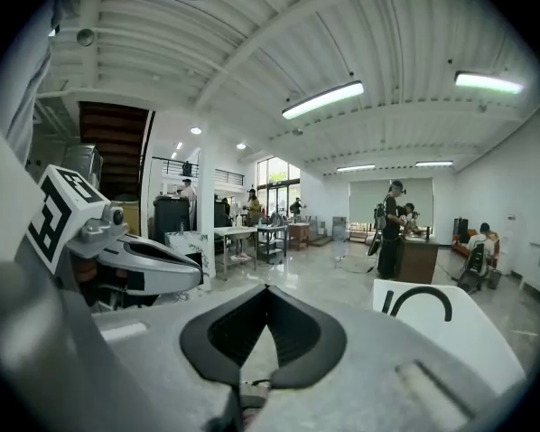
Please compare point column 217, row 220 and point column 180, row 103 and say which is nearer to the camera.
1) point column 217, row 220
2) point column 180, row 103
2
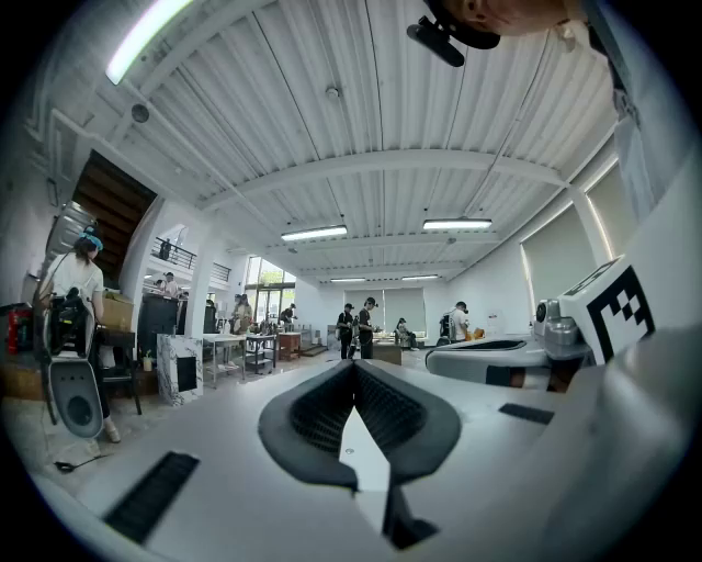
Please compare point column 285, row 355 and point column 419, row 222 and say which is nearer to the camera.
1) point column 419, row 222
2) point column 285, row 355
1
